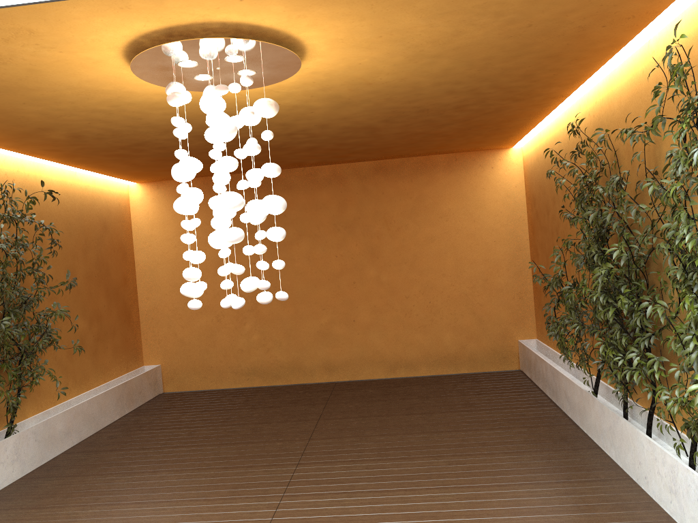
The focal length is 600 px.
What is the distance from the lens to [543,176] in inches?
279

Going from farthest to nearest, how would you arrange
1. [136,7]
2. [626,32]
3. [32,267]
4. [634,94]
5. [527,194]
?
[527,194] → [32,267] → [634,94] → [626,32] → [136,7]

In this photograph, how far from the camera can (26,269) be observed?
226 inches

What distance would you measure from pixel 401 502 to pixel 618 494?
1442 millimetres

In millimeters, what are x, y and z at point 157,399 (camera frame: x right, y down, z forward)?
(-2582, 1857, 8134)

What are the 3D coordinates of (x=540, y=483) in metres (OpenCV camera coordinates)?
(1.36, 1.58, 4.29)

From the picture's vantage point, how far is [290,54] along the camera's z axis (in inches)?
138

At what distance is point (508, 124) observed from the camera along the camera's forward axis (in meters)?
6.53

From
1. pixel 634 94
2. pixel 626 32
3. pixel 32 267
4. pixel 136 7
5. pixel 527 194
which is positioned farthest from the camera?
pixel 527 194

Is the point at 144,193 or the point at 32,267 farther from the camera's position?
the point at 144,193

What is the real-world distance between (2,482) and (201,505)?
2000 millimetres

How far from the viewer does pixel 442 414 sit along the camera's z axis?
20.6 feet

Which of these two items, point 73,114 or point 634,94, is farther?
point 73,114

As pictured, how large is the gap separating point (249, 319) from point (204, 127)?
3632 millimetres

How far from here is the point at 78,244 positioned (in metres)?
7.13

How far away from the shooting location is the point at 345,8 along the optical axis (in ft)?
10.1

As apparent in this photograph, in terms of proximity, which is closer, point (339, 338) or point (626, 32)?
point (626, 32)

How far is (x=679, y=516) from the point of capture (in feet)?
11.6

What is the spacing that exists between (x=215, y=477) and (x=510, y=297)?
188 inches

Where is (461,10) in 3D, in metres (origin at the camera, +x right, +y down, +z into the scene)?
(0.60, -1.34, 3.23)

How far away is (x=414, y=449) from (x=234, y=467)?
1.56m

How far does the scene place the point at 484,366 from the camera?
27.0 feet

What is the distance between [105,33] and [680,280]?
368 centimetres
